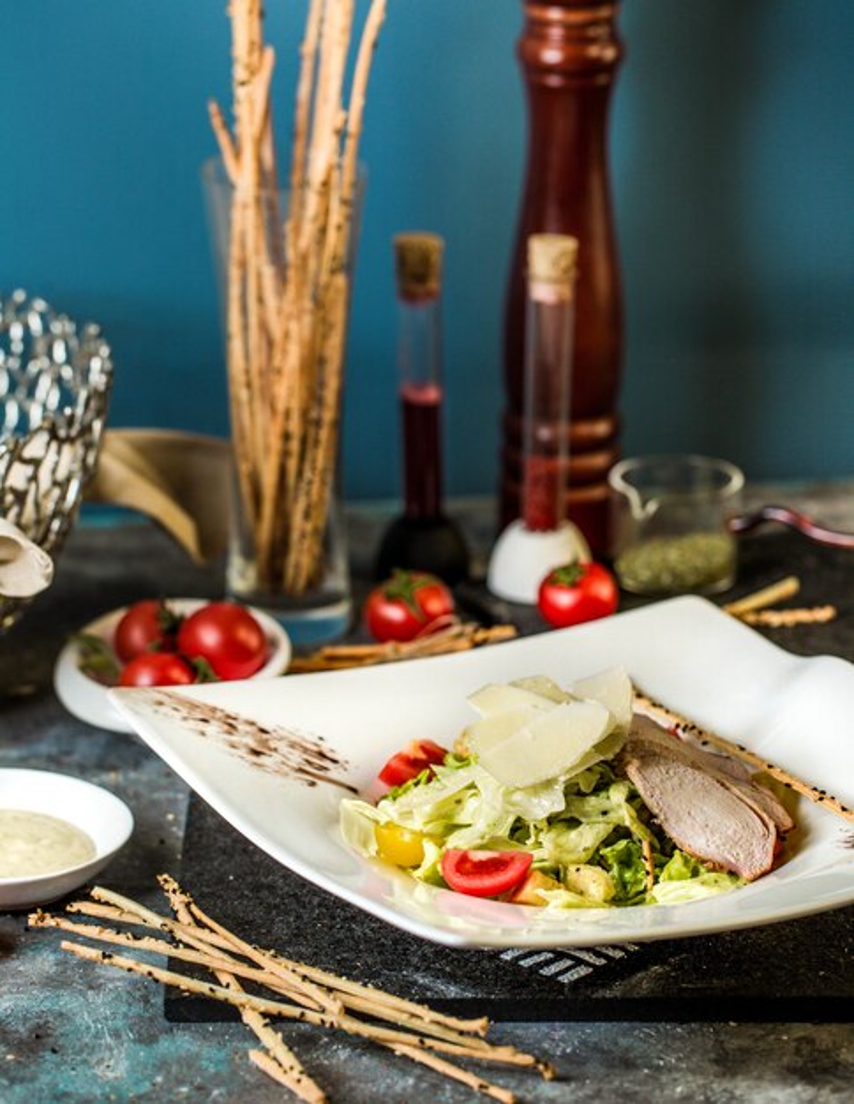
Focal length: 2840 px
<question>Which is closest to the camera between the shredded lettuce and the white bowl with tomatoes at 164,653?</question>
<answer>The shredded lettuce is closer.</answer>
<question>What would the shredded lettuce measure tip to tip? In m, please.</question>
<answer>It comes to about 0.16m.</answer>
<question>Compare the real-world size of the tall glass vase and the glass bottle with red liquid at 544,429. Which is larger?</question>
<answer>It'd be the tall glass vase.</answer>
<question>How long would the small white bowl at 96,693 be if I held it up to a ruler? In m, please.</question>
<answer>It's about 0.11m long.</answer>
<question>Check the length of the white bowl with tomatoes at 164,653. In m, please.</question>
<answer>Estimated 0.11m.</answer>
